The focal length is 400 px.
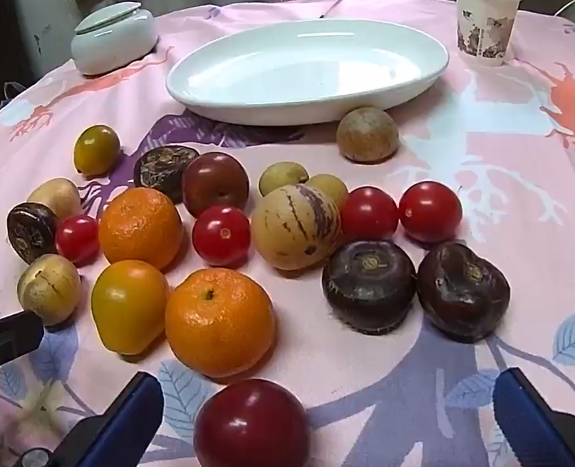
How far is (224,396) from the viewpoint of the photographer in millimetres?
117

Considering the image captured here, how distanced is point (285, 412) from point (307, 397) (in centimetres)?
3.4

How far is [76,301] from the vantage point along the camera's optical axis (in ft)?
0.614

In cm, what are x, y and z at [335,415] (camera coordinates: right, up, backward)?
(1.7, -6.8, -13.8)

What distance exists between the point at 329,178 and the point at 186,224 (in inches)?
3.45

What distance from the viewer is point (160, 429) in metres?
0.142

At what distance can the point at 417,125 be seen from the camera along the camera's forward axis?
0.277 meters

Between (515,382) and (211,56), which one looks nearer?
(515,382)

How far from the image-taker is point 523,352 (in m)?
0.140

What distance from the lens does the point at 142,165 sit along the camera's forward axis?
9.50 inches

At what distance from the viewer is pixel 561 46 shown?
0.385 m

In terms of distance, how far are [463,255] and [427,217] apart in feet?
0.102

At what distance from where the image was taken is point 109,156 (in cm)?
28.7

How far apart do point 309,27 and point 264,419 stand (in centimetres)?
43.4

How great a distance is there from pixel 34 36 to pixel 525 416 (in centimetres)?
189.0

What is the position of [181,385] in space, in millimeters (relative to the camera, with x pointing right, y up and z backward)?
(-46, -63, -156)

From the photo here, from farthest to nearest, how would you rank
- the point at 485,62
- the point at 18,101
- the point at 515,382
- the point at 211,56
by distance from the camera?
the point at 18,101 → the point at 211,56 → the point at 485,62 → the point at 515,382

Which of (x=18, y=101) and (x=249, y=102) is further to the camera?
(x=18, y=101)

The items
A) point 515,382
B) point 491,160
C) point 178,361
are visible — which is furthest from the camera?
point 491,160

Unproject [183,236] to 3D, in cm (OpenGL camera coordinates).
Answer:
(-5.9, -0.1, -22.1)

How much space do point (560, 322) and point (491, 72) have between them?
0.954ft

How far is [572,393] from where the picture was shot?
12.0 cm

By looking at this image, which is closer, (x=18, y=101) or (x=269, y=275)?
(x=269, y=275)
